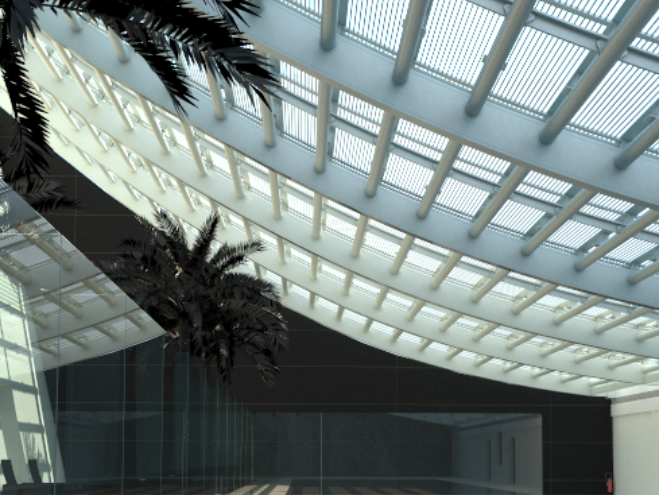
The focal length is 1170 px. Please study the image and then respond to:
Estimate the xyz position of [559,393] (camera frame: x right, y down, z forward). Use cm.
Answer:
(767, 484, 3854)

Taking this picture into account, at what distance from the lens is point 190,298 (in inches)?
1062

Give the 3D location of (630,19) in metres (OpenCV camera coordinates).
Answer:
(2.63, -1.98, 10.44)

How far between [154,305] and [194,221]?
4.55 m

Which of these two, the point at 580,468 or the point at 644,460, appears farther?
the point at 580,468

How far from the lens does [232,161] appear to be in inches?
916

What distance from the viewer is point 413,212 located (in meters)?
20.3

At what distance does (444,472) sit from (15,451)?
31.3m

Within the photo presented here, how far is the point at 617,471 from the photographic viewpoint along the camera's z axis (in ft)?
124

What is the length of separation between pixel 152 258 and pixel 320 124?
1033 cm

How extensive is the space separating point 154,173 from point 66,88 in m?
4.33

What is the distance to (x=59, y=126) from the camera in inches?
1298

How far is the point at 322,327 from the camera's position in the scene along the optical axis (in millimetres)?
38753

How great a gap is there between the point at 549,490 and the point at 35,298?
33105 millimetres

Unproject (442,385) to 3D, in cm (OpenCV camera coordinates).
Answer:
(375, 456, 3852)

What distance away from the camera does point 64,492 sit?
25.5ft

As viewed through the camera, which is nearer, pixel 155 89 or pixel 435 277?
pixel 155 89

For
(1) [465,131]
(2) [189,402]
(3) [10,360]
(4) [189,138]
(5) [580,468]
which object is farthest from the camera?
(5) [580,468]

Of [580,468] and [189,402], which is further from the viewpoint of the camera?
[580,468]

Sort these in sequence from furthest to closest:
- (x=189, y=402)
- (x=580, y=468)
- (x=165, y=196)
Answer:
(x=580, y=468) > (x=165, y=196) > (x=189, y=402)

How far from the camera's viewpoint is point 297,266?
32421mm

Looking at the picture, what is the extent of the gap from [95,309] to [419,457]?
94.5 feet

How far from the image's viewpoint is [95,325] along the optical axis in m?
9.01
